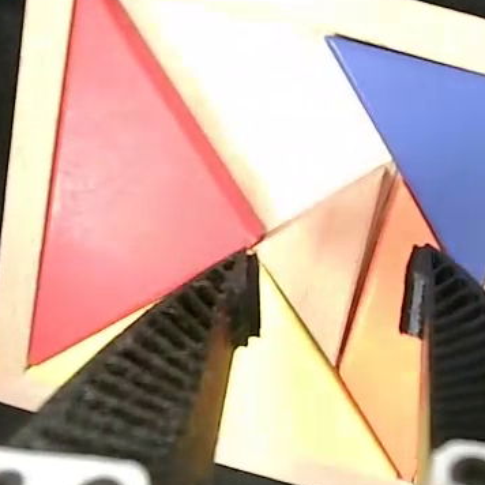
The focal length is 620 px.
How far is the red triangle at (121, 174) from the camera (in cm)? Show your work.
Physical size ≈ 4.4 cm
Edges: (51, 165), (242, 190)
Apparent size = √((242 - 51)² + (190 - 165)²) = 193 px
Depth = focal length × physical size / apparent size = 620 × 4.4 / 193 = 14.1 cm
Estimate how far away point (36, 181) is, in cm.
14.4
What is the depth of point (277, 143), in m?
0.144
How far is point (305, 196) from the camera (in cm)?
14.6
